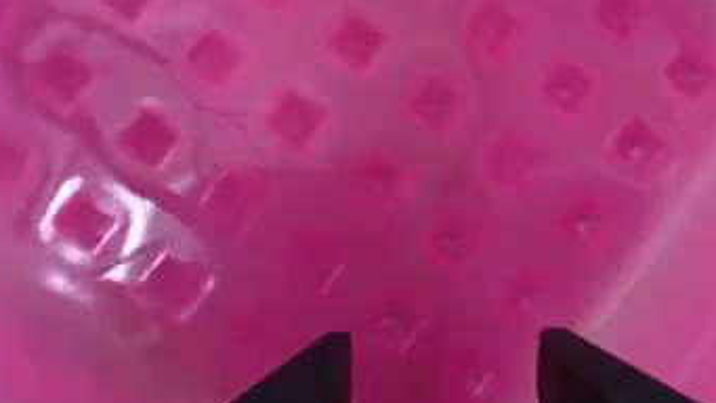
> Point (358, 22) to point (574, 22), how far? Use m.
0.041 meters
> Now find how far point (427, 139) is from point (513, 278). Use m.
0.030 meters
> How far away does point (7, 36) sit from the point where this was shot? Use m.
0.120 meters
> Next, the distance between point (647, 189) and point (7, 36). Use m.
0.118 meters
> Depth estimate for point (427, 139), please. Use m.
0.123 meters
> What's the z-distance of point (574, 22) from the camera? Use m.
0.128 meters
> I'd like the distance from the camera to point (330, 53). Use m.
0.123 meters
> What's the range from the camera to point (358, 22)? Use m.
0.124 meters
